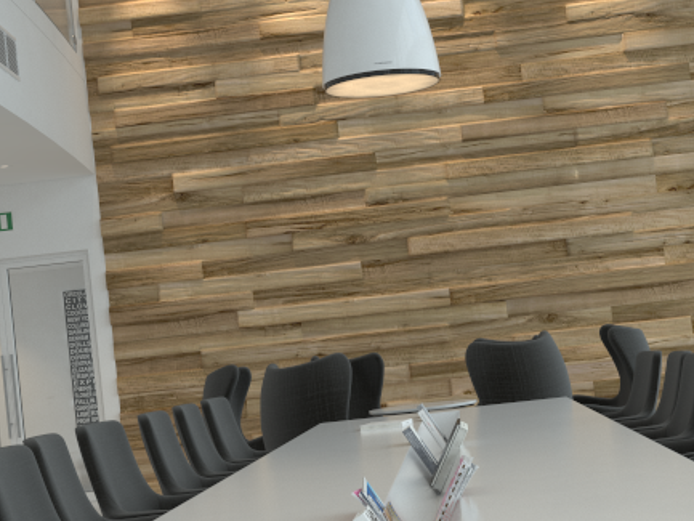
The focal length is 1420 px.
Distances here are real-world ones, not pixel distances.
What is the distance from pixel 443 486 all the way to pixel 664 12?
29.0 ft

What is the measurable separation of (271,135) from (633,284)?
12.1 feet

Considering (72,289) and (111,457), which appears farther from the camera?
(72,289)

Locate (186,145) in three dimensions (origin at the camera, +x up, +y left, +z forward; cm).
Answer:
(109, 151, 1366)

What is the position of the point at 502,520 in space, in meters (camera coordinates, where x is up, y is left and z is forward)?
(-0.57, -0.34, 3.07)

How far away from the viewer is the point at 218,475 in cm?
700

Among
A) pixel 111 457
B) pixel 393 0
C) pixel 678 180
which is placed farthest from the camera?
pixel 678 180

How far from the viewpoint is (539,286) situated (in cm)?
1320

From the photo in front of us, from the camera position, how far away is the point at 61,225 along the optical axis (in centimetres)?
1380

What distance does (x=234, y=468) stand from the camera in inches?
297

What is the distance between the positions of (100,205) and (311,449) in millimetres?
7970

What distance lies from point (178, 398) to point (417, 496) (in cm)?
915

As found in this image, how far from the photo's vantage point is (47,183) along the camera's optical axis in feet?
45.4

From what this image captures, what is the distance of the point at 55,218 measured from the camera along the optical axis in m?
13.8

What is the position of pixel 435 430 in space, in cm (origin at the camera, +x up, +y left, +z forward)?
(-90, -47, 752)

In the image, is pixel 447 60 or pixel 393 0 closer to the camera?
pixel 393 0

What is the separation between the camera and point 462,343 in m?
13.3

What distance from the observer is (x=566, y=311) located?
13199 mm

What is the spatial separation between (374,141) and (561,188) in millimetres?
1819

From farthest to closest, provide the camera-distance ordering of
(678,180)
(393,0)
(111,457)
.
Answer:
(678,180) > (393,0) > (111,457)

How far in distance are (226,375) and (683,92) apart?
548 cm

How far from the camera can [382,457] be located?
529 centimetres

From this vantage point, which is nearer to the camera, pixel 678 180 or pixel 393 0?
pixel 393 0
